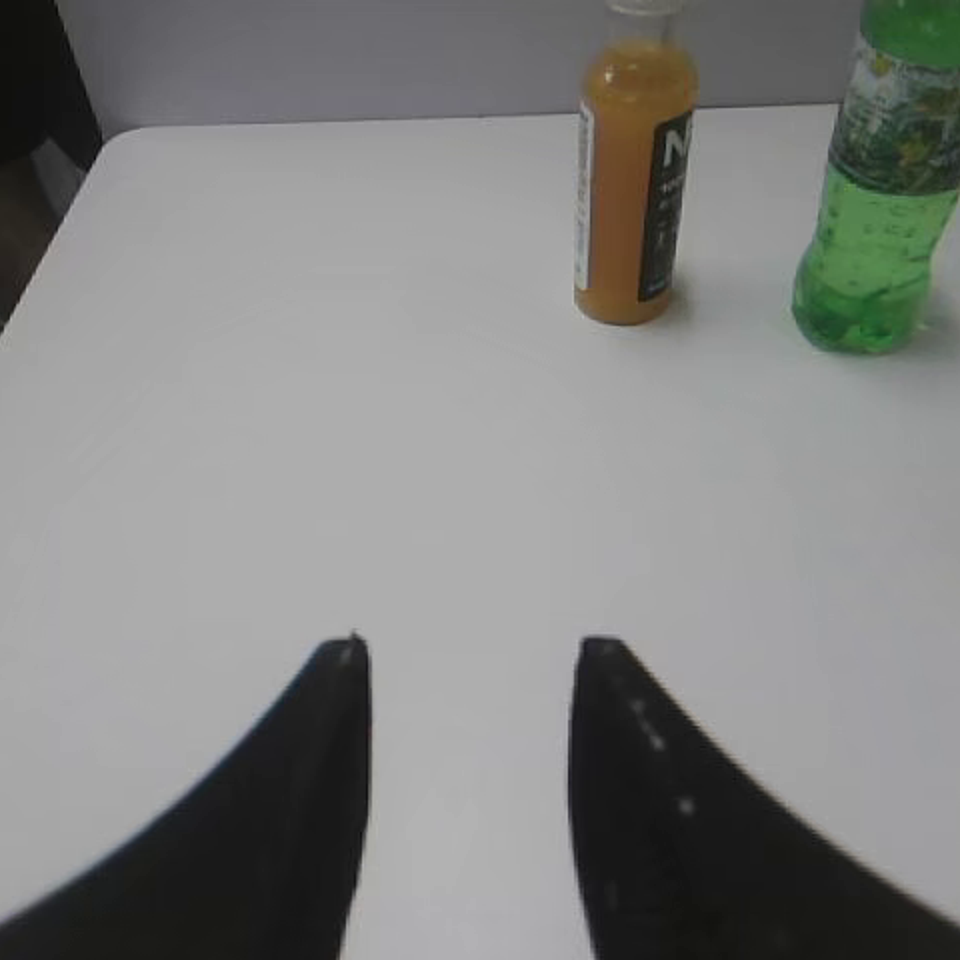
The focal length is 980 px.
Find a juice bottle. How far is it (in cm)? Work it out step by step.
Location: (641, 85)
Edges: (581, 155), (685, 166)
Span in pixels = sqrt((685 - 581)^2 + (166 - 155)^2) = 105 px
True span: about 4.7 cm
Depth = focal length * true span / span in pixels = 980 * 4.7 / 105 = 43.9 cm
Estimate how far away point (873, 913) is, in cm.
6.6
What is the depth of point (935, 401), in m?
0.462
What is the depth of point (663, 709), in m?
0.098
